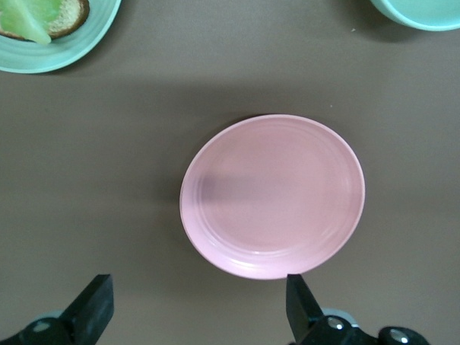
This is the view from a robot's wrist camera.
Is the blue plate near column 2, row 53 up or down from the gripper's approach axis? up
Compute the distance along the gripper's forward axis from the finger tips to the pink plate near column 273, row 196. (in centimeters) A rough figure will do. 18 centimeters
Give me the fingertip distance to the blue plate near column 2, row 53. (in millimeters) 272 millimeters
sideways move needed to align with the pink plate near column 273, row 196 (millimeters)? 72 millimeters to the right
